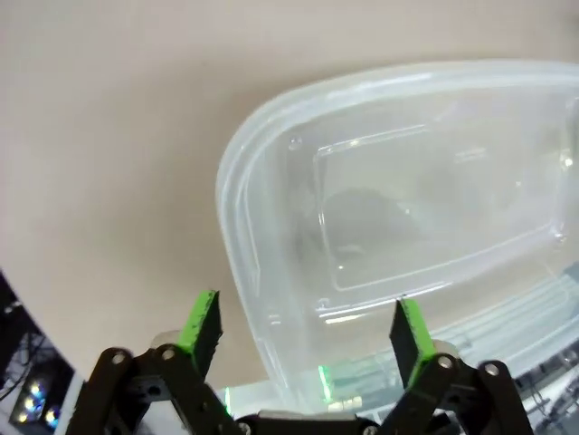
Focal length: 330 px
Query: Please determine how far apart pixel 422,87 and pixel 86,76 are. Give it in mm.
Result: 210 mm
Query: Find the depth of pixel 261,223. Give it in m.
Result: 0.216 m
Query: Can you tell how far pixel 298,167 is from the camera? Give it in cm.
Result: 20.2 cm
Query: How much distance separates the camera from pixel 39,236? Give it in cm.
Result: 20.1 cm
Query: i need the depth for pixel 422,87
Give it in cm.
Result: 18.6 cm
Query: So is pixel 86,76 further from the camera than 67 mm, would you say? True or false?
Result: true
